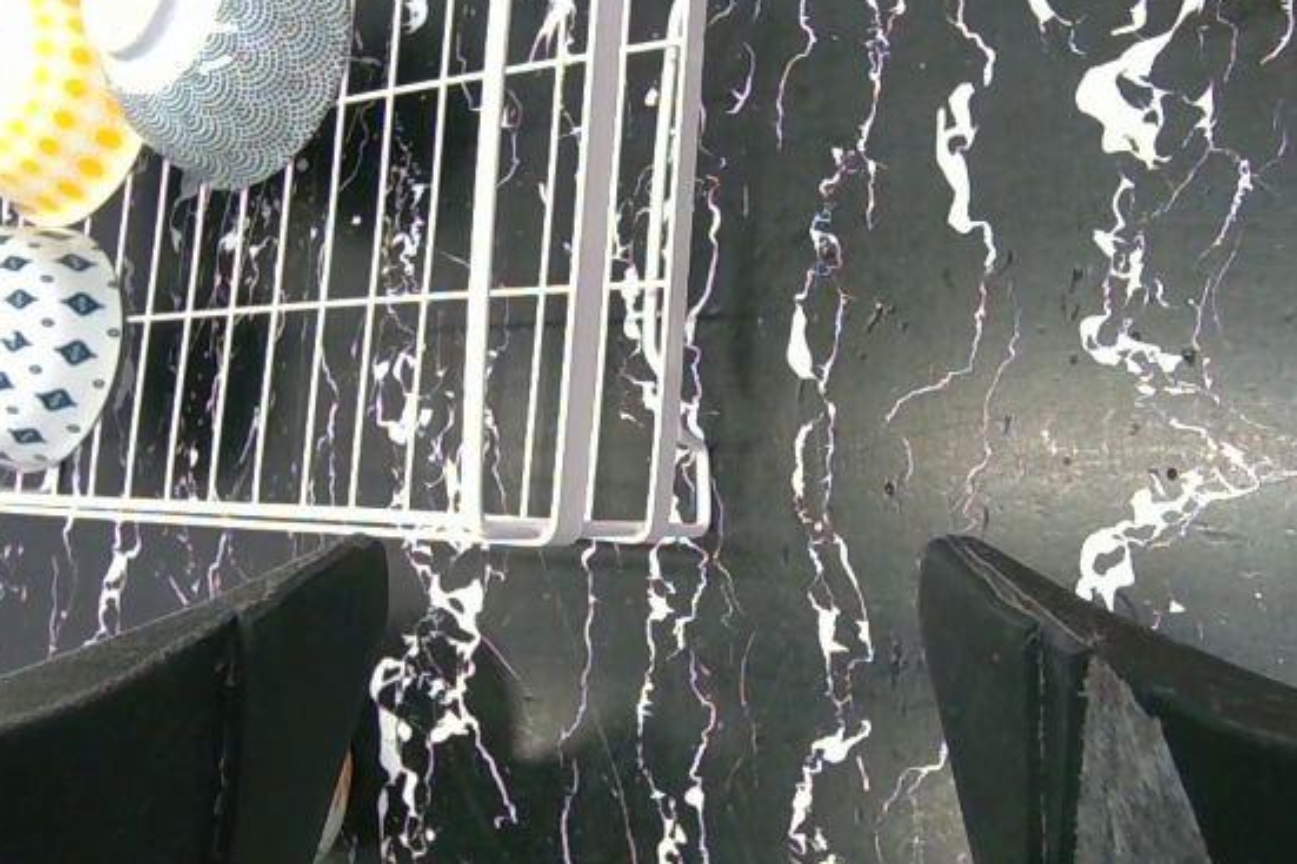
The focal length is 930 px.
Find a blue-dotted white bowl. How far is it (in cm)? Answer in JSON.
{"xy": [217, 8], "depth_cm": 34.1}
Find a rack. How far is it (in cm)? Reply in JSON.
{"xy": [396, 337], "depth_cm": 40.8}
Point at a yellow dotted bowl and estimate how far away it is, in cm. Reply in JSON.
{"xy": [38, 125], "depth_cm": 39.7}
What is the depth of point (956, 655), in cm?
13.1
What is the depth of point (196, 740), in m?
0.090
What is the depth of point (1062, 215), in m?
0.300
